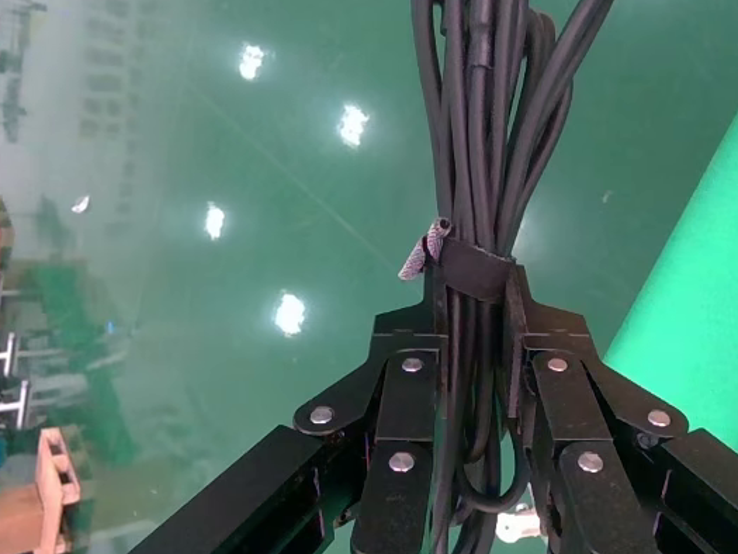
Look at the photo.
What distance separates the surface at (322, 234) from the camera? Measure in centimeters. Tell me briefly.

Looking through the camera, the surface at (322, 234) is about 75.7 centimeters away.

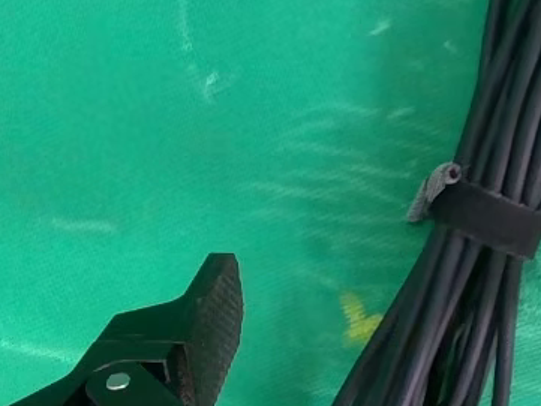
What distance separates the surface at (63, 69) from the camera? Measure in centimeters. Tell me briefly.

Looking through the camera, the surface at (63, 69) is about 19.8 centimeters away.

